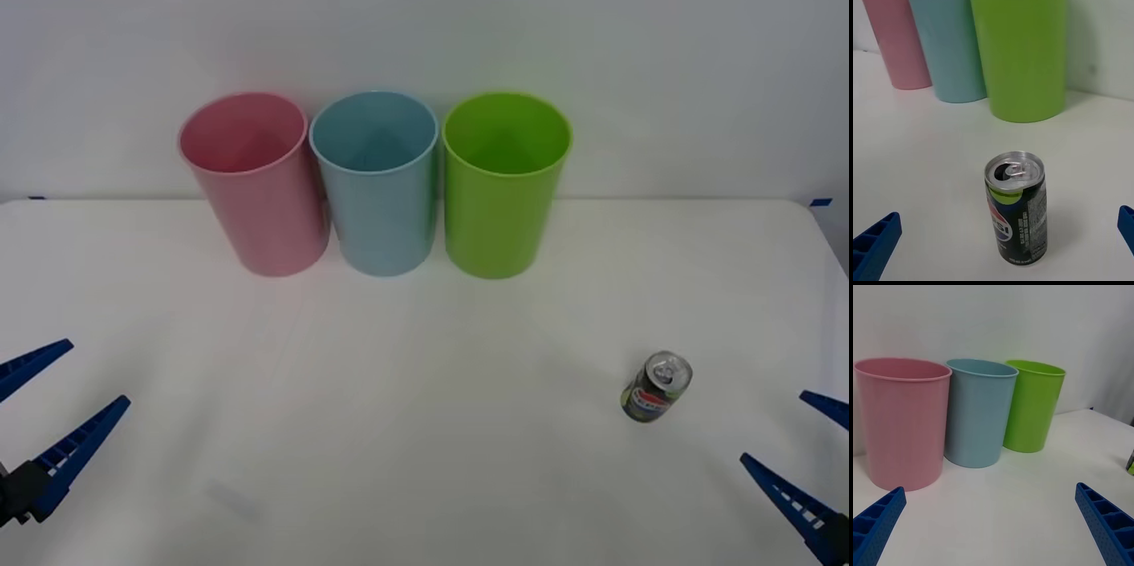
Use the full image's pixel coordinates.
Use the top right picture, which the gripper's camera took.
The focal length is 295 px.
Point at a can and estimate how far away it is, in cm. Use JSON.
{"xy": [1018, 206], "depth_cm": 24.1}
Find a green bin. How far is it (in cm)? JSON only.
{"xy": [1022, 48], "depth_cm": 45.4}
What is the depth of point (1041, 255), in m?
0.291
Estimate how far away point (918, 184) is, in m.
0.407
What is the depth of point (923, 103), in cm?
63.2
